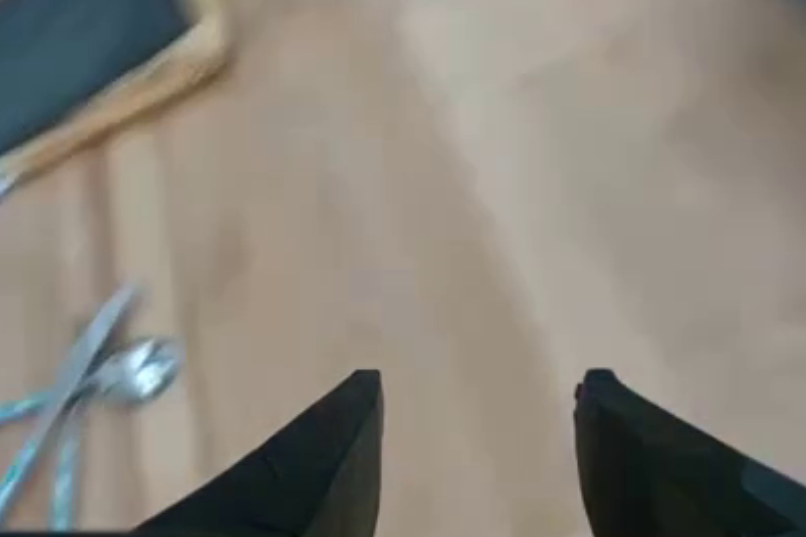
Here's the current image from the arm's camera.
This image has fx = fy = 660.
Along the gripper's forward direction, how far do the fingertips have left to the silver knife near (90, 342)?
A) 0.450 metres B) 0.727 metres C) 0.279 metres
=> C) 0.279 metres
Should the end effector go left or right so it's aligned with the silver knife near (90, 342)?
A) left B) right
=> A) left
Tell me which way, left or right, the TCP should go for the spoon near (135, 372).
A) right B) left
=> B) left
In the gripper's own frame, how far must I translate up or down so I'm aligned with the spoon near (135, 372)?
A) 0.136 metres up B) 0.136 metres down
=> B) 0.136 metres down
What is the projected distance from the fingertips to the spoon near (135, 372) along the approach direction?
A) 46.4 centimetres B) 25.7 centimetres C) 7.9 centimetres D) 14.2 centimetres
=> B) 25.7 centimetres
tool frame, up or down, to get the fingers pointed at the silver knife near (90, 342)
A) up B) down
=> B) down
